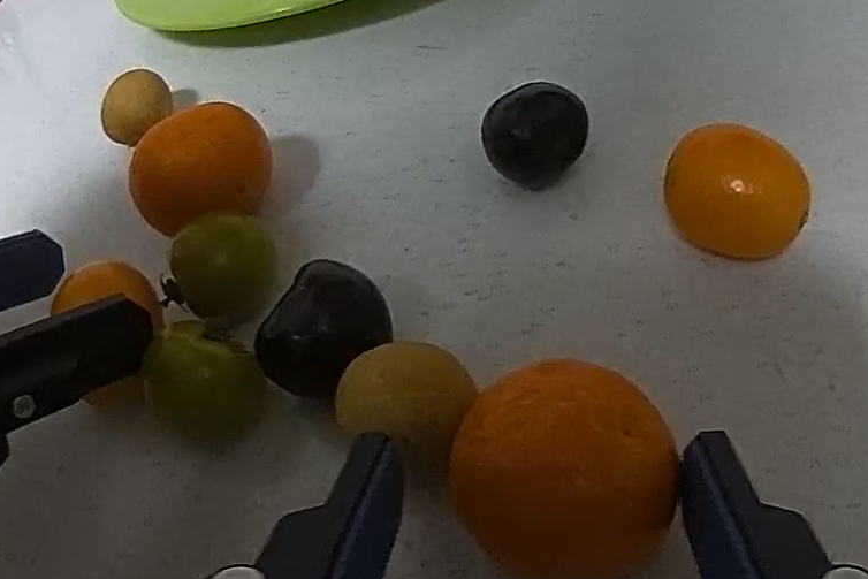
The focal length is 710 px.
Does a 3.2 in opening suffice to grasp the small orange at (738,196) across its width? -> Yep
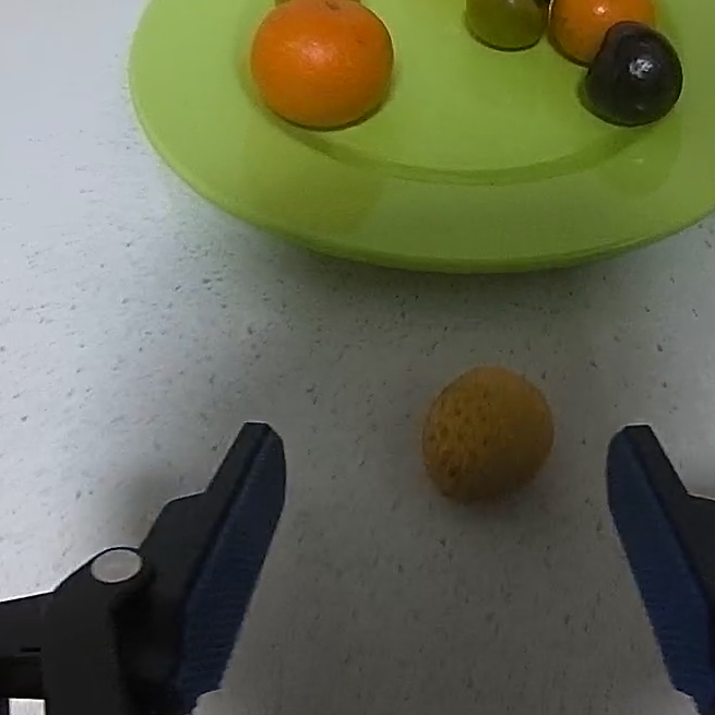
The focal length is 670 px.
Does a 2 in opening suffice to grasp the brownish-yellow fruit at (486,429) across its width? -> Yep
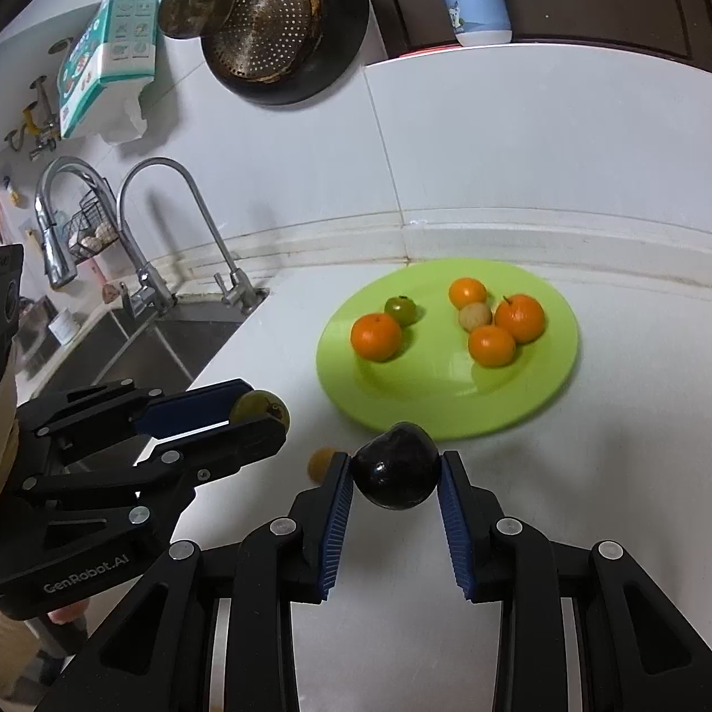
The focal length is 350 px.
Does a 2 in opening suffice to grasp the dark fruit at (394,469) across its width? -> Yep
